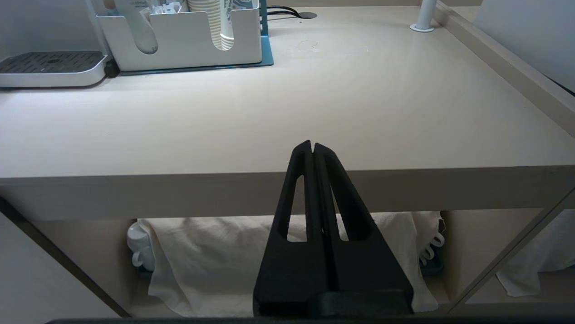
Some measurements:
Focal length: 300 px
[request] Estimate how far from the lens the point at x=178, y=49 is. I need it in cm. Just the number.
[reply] 54.8
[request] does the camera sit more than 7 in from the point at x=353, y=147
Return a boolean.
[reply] true
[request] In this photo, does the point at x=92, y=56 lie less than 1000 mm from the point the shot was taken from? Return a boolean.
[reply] true
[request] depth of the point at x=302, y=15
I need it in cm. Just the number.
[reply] 80.7
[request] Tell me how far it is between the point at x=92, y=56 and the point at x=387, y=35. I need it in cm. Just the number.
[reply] 62.8
